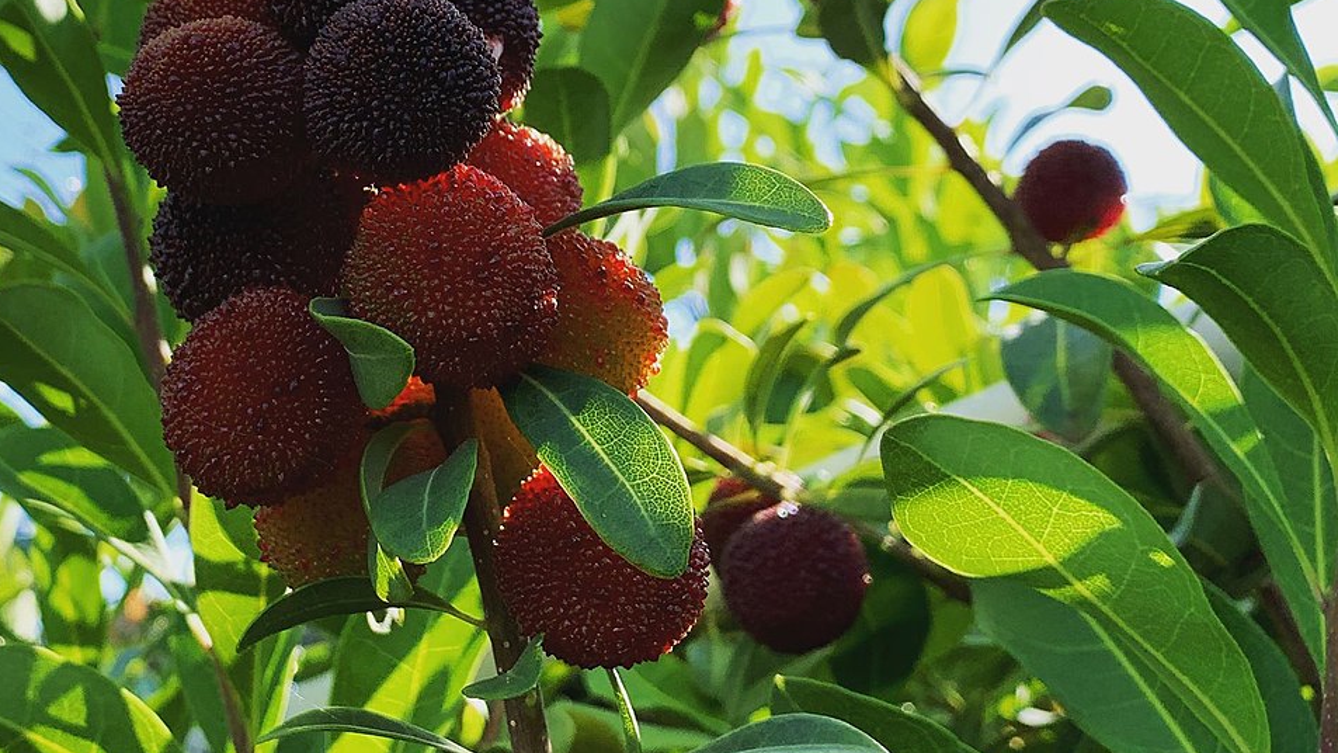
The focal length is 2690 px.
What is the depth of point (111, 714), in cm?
38.2
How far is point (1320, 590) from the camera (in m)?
0.367
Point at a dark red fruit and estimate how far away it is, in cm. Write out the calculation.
Location: (454, 276)
Endpoints: (381, 194), (531, 360)
Size in the image = √((531 − 381)² + (360 − 194)²) = 224 px
True size ≈ 2.6 cm
Depth = focal length × true size / size in the image = 2690 × 2.6 / 224 = 31.2 cm
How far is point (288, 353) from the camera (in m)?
0.321
